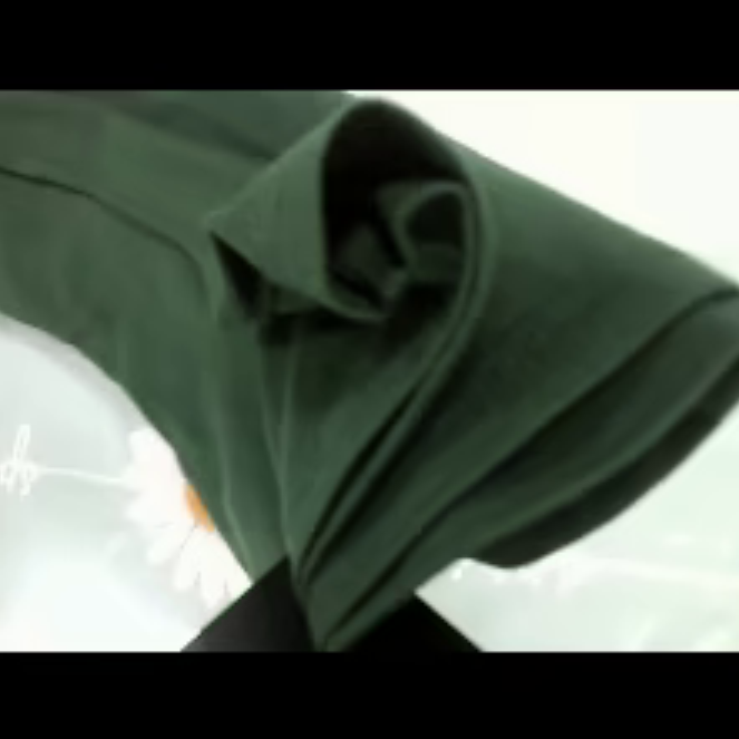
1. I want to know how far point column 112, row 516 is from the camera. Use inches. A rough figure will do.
18 in
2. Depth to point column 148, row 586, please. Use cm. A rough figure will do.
45 cm
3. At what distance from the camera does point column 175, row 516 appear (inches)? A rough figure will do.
17 in
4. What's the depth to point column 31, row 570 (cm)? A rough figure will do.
48 cm
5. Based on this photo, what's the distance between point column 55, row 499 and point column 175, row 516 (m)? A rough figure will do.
0.09 m
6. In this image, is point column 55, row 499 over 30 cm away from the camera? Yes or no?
yes
